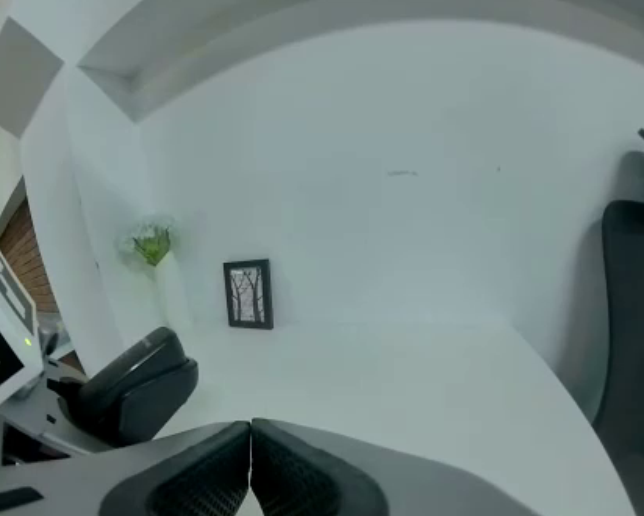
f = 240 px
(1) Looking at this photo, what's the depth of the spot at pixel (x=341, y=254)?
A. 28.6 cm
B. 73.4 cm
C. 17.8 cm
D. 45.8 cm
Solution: D
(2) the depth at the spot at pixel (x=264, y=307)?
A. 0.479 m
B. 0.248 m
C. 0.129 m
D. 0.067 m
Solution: A
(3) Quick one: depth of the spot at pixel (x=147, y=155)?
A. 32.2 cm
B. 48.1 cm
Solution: B
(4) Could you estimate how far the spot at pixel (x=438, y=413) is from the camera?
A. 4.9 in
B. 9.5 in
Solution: B
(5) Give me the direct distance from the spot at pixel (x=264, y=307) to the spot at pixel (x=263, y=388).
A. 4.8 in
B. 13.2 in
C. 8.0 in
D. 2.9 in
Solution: C
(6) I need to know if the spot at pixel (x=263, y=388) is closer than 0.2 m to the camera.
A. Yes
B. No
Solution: B
